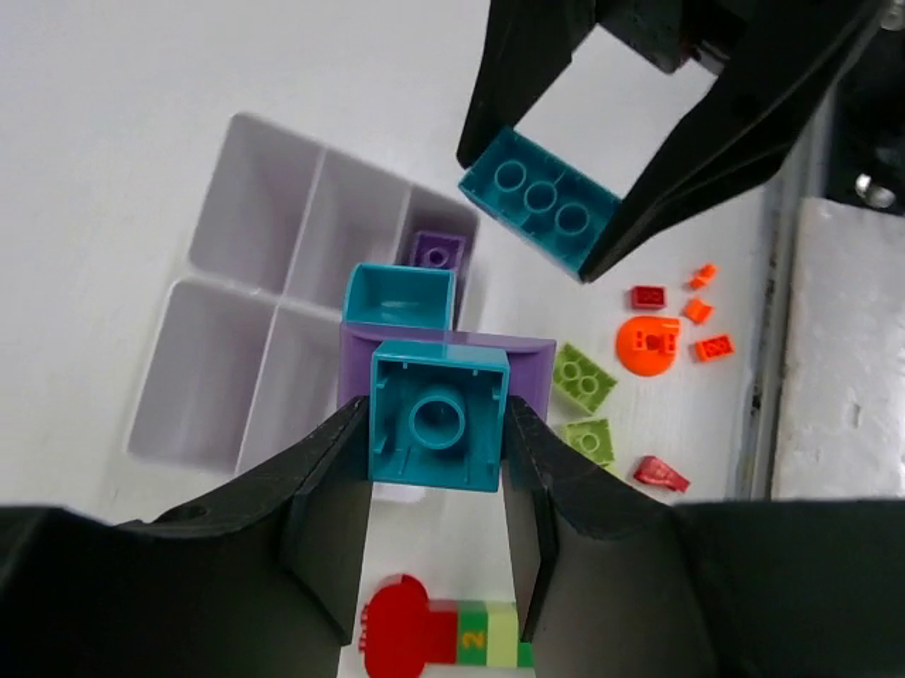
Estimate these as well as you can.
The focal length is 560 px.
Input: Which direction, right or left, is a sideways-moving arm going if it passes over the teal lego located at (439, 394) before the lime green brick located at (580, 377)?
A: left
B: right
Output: B
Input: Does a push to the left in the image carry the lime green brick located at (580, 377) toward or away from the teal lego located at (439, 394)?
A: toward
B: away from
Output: A
